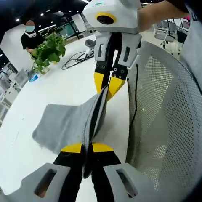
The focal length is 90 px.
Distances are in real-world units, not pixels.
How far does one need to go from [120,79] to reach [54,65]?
858 millimetres

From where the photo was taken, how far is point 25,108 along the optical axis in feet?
1.55

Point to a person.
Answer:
(30,36)

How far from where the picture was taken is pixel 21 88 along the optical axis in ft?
5.91

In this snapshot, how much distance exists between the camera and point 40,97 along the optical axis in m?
0.47

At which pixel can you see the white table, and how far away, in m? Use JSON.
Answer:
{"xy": [47, 84], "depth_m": 0.548}

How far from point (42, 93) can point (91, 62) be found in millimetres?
390

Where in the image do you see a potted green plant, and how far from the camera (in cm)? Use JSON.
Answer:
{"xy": [49, 50], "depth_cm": 52.4}

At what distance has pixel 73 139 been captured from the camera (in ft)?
0.80

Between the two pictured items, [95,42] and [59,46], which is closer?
[59,46]

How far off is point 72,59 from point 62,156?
2.580ft

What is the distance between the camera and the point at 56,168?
4.7 centimetres

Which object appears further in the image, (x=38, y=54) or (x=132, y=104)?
(x=38, y=54)

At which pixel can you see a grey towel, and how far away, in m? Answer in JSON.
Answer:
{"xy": [66, 122], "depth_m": 0.293}

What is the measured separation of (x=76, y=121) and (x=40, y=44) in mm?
696

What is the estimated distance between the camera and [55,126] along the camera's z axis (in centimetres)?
29.2

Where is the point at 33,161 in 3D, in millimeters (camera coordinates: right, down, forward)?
(-260, 247, 217)

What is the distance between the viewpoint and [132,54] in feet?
0.40

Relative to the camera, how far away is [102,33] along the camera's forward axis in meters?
0.13

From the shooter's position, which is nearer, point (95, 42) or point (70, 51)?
point (95, 42)

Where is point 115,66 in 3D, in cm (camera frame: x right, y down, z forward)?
(2.5, -5.8, 14.2)
